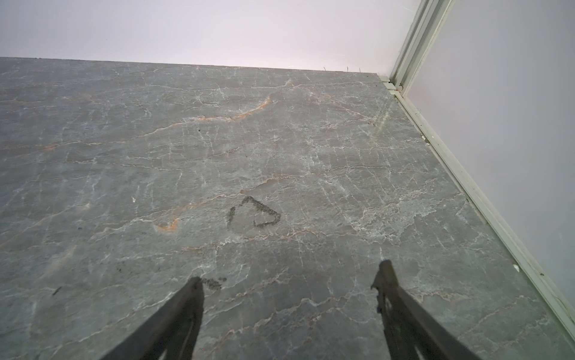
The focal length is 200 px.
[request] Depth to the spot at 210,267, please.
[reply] 16.0 centimeters.
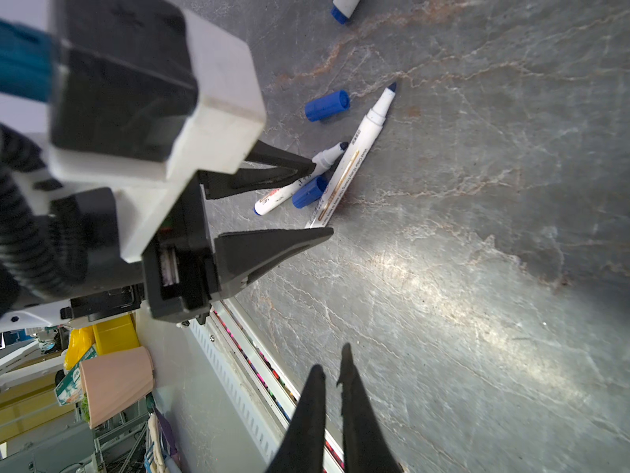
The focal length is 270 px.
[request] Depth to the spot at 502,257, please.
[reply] 13.1 centimeters.
